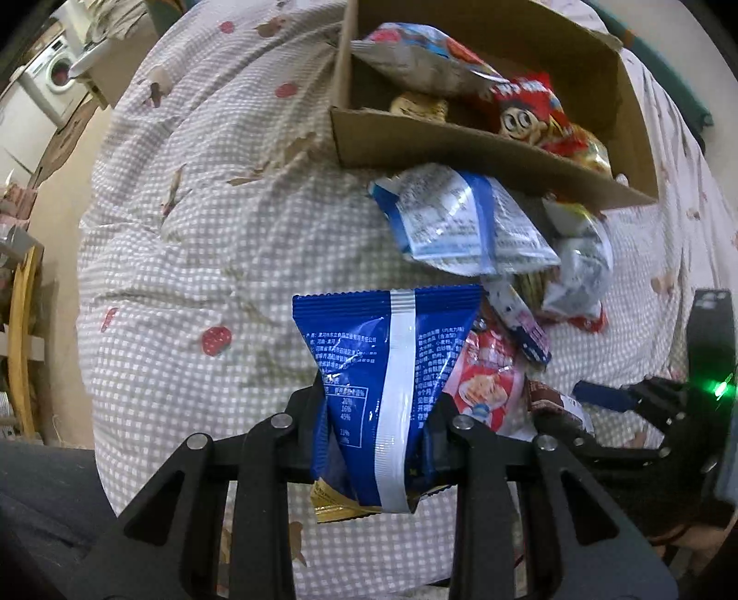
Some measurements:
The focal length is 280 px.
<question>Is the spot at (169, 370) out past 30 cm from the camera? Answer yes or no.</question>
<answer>no</answer>
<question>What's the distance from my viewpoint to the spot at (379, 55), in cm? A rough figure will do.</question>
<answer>~15 cm</answer>
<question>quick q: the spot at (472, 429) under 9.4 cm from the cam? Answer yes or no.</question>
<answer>yes</answer>
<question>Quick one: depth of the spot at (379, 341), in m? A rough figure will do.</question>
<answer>~0.10 m</answer>
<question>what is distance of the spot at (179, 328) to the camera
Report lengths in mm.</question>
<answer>~161 mm</answer>
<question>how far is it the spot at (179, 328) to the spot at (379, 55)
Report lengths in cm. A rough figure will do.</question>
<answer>~24 cm</answer>
